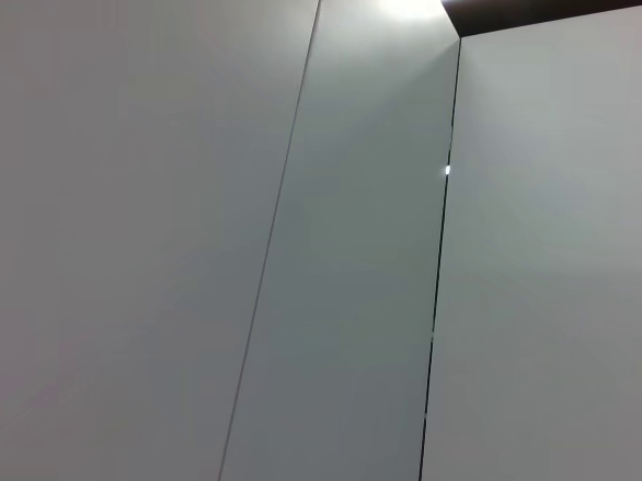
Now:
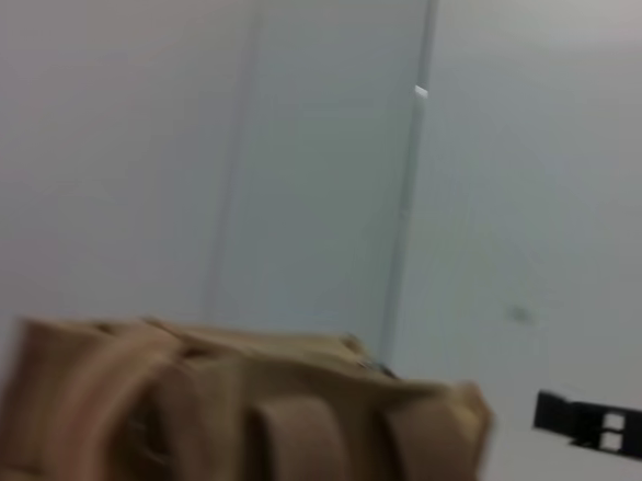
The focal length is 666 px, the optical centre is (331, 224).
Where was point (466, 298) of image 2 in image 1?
out of view
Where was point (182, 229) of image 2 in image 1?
out of view
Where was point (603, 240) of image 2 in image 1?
out of view
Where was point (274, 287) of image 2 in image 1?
out of view
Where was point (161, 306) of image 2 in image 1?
out of view
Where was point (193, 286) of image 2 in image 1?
out of view
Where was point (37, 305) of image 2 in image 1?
out of view
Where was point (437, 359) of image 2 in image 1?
out of view
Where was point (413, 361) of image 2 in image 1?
out of view
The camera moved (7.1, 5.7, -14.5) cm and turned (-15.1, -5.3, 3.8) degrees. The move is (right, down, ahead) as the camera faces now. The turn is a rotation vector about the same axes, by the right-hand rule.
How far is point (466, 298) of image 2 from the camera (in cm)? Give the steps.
Match in image 1: out of view, so can't triangulate
Estimated depth: about 90.7 cm
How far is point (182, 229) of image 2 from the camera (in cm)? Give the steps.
Match in image 1: out of view, so can't triangulate
Estimated depth: about 63.2 cm
